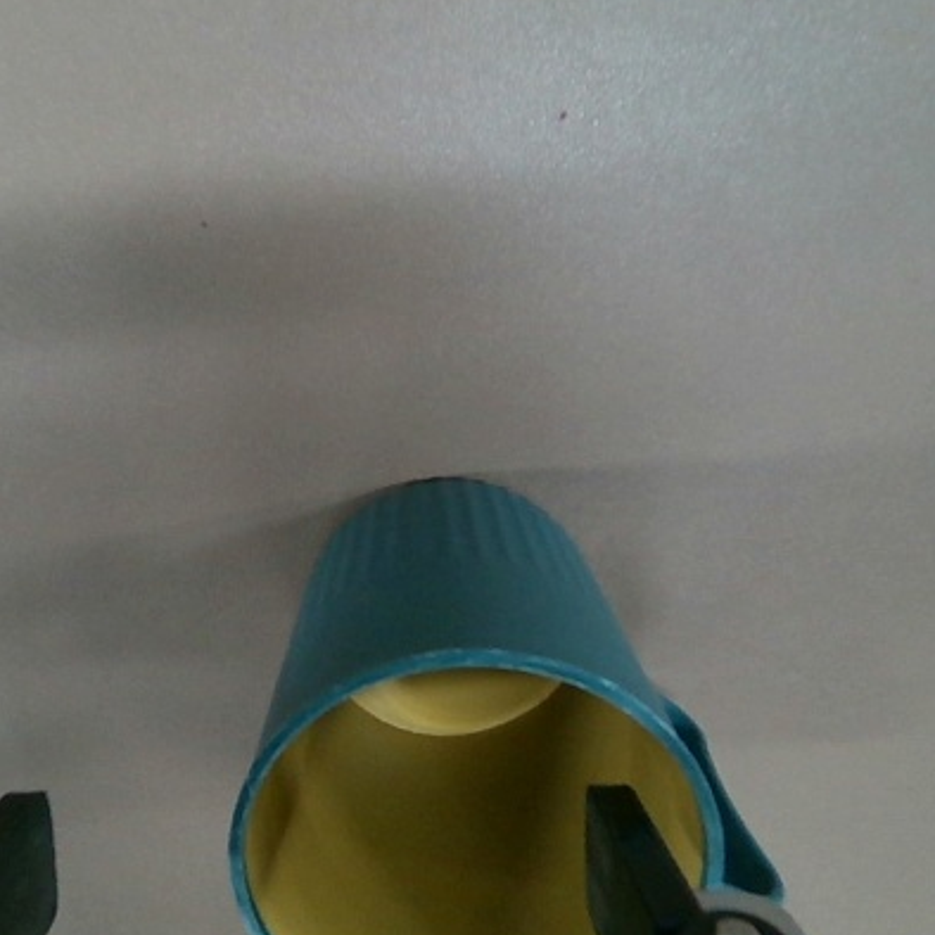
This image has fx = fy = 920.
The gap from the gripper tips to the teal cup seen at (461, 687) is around 9 centimeters.
